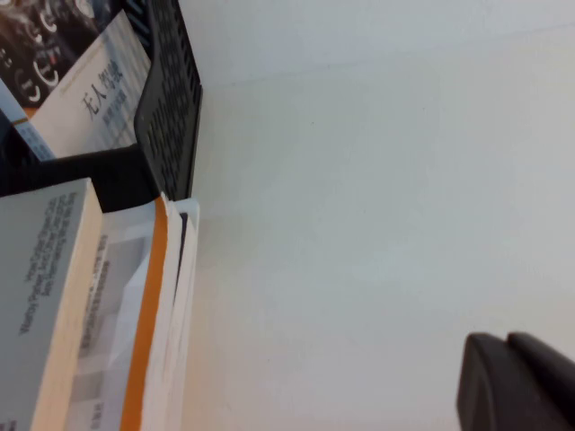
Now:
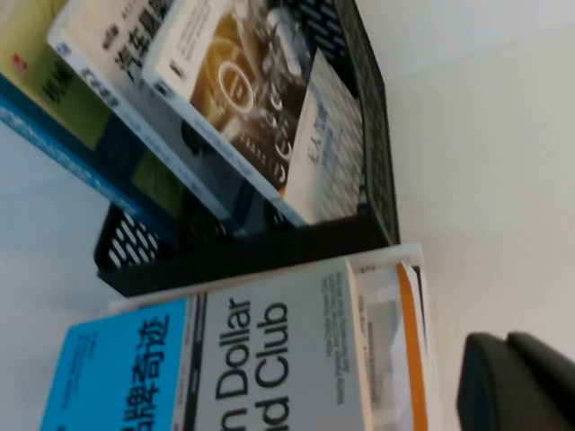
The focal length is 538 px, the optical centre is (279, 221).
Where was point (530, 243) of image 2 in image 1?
[320, 225]
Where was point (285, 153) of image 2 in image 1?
[47, 77]
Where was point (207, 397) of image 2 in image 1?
out of view
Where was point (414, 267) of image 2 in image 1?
[181, 213]
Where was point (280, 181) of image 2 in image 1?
[30, 100]
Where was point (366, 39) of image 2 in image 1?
[180, 23]
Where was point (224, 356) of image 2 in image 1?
out of view
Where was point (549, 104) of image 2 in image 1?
[353, 112]
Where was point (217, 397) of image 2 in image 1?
out of view
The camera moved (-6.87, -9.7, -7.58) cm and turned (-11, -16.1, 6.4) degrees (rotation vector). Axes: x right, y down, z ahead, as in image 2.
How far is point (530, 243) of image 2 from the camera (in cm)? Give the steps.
Match in image 1: (320, 225)
Lens distortion: small
With the camera's turn undone = (320, 225) rotated by (11, 16.1, -6.4) degrees = (476, 103)
Parallax in y = 103 − 243 = -140 px
Pixels from centre = 103 − 221 = -118 px
Depth = (focal length × move down − pixels from centre × move ahead) ÷ parallax = (538 × (-9.7) − (-118) × (-7.58)) ÷ (-140) = (-5218.6 − 894.44) ÷ (-140) = -6113.04 ÷ (-140) = 43.7 cm
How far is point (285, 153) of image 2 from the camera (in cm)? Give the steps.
Match in image 1: (47, 77)
Lens distortion: small
With the camera's turn undone = (47, 77) rotated by (11, 16.1, -6.4) degrees = (182, -5)
Parallax in y = -5 − 153 = -158 px
Pixels from centre = -5 − 221 = -226 px
Depth = (focal length × move down − pixels from centre × move ahead) ÷ parallax = (538 × (-9.7) − (-226) × (-7.58)) ÷ (-158) = (-5218.6 − 1713.08) ÷ (-158) = -6931.68 ÷ (-158) = 43.9 cm
